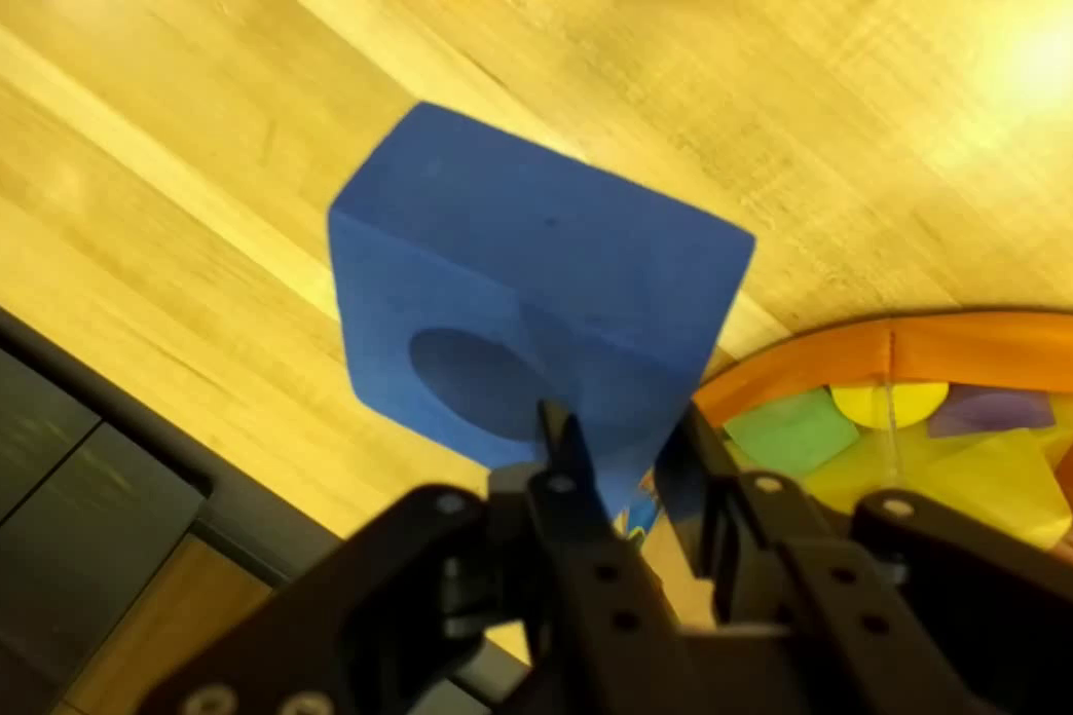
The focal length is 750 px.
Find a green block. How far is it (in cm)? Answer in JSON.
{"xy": [794, 433], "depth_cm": 28.3}
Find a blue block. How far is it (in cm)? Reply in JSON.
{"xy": [539, 280], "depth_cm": 14.5}
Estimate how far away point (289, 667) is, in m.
0.085
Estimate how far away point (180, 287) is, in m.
0.406
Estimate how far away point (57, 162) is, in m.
0.376
